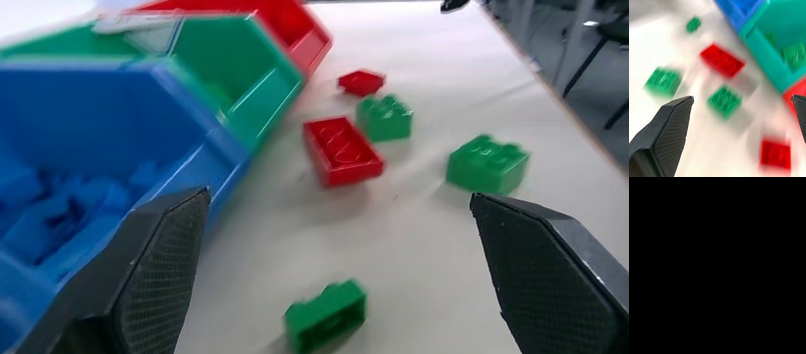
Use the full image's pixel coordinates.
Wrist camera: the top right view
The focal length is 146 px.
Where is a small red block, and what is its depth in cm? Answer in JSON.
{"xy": [775, 155], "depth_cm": 16.1}
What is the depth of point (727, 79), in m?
0.223
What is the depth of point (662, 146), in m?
0.060
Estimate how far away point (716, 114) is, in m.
0.189
